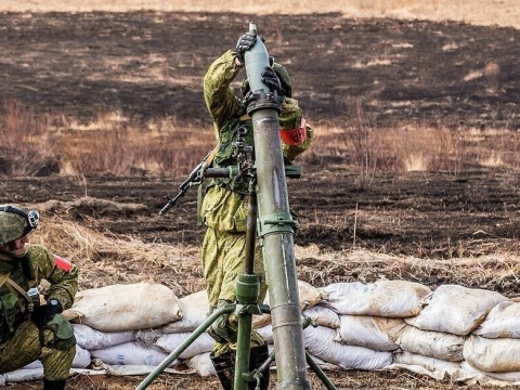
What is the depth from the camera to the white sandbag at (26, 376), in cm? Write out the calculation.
Edge pixels: (5, 377), (43, 373)
Physical size across the view ≈ 21.4 cm
Size in the image = √((43 − 5)² + (377 − 373)²) = 38 px
Focal length ≈ 2540 px
Distance = focal length × physical size ÷ size in the image = 2540 × 21.4 ÷ 38 = 1430.4 cm
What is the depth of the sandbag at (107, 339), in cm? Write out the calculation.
Edge pixels: (73, 330), (134, 338)
Physical size across the view ≈ 36.4 cm
Size in the image = √((134 − 73)² + (338 − 330)²) = 62 px
Distance = focal length × physical size ÷ size in the image = 2540 × 36.4 ÷ 62 = 1491.2 cm
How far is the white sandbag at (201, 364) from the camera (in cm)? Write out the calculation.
Edge pixels: (188, 367), (211, 361)
Physical size across the view ≈ 14.2 cm
Size in the image = √((211 − 188)² + (367 − 361)²) = 24 px
Distance = focal length × physical size ÷ size in the image = 2540 × 14.2 ÷ 24 = 1502.8 cm
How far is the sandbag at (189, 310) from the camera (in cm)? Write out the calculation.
Edge pixels: (205, 290), (164, 332)
Physical size across the view ≈ 35.1 cm
Size in the image = √((205 − 164)² + (332 − 290)²) = 59 px
Distance = focal length × physical size ÷ size in the image = 2540 × 35.1 ÷ 59 = 1511.1 cm
